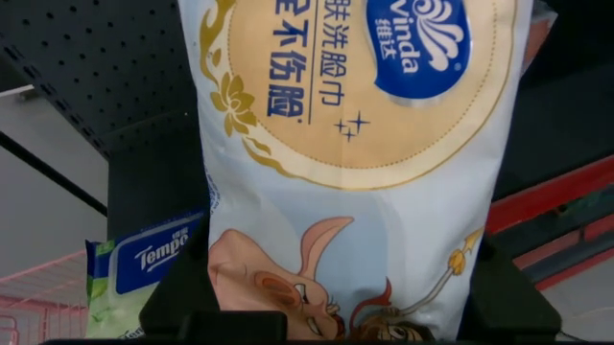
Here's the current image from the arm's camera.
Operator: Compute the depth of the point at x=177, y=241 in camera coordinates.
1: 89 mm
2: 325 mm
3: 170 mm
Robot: 2
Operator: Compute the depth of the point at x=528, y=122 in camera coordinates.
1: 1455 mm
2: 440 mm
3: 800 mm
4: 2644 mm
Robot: 2
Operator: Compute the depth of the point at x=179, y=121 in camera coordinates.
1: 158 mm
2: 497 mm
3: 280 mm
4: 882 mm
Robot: 2
